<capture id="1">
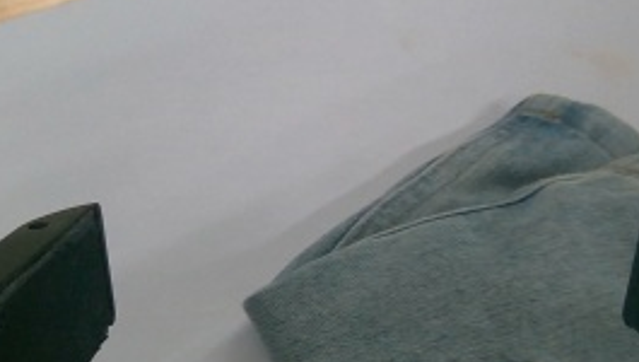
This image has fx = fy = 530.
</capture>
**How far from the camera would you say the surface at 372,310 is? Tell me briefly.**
Around 128 mm.

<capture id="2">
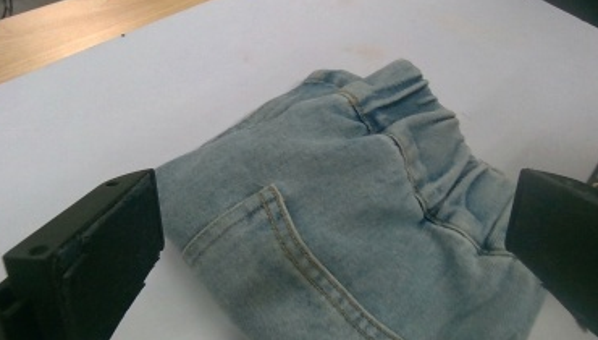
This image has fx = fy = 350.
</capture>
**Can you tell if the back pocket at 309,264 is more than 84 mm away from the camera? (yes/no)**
yes

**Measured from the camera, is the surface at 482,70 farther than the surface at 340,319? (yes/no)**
yes

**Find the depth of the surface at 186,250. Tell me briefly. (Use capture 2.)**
161 mm, roughly.

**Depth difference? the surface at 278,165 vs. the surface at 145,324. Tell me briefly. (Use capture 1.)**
Estimated 38 mm.

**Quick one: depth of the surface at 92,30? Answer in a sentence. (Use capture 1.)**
It's roughly 209 mm from the lens.

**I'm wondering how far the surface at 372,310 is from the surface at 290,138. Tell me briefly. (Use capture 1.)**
Around 92 mm, point to point.

